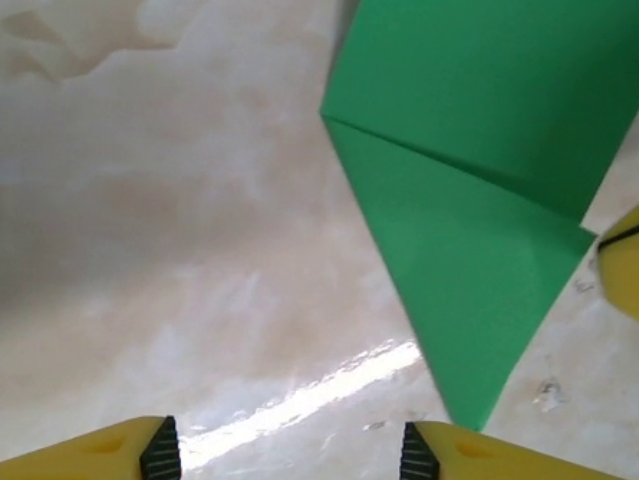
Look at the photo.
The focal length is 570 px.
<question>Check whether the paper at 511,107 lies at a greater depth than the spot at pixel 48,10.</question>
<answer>yes</answer>
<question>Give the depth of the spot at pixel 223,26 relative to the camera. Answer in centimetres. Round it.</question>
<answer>17cm</answer>
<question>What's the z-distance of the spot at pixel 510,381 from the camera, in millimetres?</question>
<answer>224mm</answer>
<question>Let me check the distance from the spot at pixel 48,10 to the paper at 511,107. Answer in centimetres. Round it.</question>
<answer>14cm</answer>
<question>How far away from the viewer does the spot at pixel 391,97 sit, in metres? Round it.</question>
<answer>0.19m</answer>
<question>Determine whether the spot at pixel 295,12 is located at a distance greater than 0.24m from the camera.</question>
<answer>no</answer>
